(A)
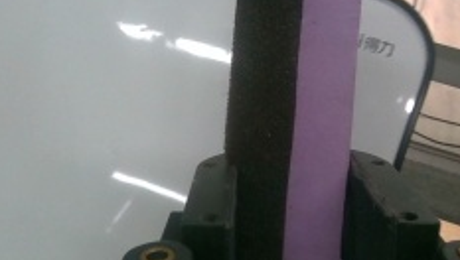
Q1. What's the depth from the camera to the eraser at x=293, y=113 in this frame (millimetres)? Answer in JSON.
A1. {"estimate_mm": 94}

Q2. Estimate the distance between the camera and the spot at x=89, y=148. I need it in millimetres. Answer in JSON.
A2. {"estimate_mm": 194}

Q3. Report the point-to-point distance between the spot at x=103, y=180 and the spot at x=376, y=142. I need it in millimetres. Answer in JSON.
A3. {"estimate_mm": 116}

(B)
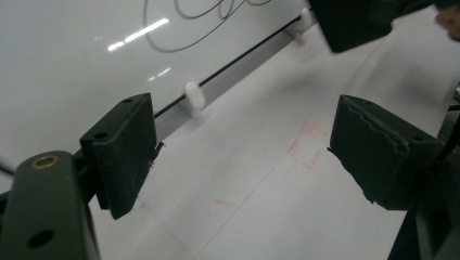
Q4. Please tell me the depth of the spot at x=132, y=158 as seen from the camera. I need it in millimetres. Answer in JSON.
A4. {"estimate_mm": 81}

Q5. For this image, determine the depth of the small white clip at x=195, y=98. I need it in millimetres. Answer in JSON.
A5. {"estimate_mm": 182}

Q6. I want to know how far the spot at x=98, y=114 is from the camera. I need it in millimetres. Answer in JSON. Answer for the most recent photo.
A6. {"estimate_mm": 144}

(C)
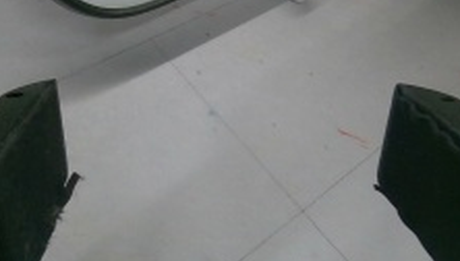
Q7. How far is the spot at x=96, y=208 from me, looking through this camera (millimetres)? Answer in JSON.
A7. {"estimate_mm": 146}

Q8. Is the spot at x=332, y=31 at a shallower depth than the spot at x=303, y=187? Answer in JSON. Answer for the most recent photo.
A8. {"estimate": false}

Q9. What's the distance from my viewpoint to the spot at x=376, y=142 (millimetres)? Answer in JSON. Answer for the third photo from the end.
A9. {"estimate_mm": 163}

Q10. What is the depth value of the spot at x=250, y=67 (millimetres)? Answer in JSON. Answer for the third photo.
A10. {"estimate_mm": 194}

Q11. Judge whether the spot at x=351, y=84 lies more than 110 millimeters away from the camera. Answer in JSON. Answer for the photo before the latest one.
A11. {"estimate": true}

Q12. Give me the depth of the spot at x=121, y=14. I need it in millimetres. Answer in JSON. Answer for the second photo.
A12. {"estimate_mm": 141}

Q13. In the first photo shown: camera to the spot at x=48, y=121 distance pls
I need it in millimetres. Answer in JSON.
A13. {"estimate_mm": 201}

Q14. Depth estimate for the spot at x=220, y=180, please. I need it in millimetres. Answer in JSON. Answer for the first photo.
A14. {"estimate_mm": 90}

